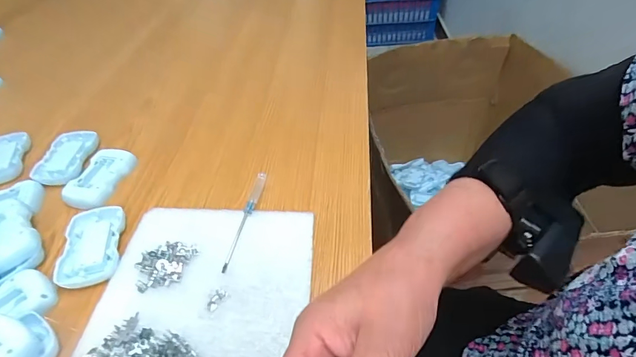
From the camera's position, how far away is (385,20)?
6.407ft

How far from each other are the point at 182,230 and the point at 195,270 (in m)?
0.05

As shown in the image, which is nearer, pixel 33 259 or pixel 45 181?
pixel 33 259

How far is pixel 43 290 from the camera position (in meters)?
0.34

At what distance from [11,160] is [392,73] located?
3.105ft

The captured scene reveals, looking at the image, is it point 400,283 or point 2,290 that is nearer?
point 400,283

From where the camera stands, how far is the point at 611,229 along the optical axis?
600 mm

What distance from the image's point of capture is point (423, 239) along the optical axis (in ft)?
0.79

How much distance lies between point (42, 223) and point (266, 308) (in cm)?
28.5

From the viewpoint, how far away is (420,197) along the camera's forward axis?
47.13 inches

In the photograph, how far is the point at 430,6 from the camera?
6.407 ft

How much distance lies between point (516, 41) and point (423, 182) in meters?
0.48

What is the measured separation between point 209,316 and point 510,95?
1.17 metres

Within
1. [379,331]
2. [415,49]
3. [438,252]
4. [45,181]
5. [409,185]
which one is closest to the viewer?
[379,331]

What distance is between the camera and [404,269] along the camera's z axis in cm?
22.5

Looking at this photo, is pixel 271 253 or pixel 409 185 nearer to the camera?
pixel 271 253

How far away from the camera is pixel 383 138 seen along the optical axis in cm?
136.8

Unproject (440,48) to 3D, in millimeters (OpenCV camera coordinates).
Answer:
(350, -374, 1072)

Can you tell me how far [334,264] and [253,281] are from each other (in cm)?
7.7

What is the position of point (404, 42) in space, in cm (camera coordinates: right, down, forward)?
(49.1, -77.3, 212.4)

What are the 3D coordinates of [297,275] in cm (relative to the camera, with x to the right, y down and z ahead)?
(-1.9, 9.0, 34.6)

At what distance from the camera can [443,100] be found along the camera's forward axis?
1281 millimetres

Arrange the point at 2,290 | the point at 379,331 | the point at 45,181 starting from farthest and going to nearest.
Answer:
the point at 45,181 → the point at 2,290 → the point at 379,331
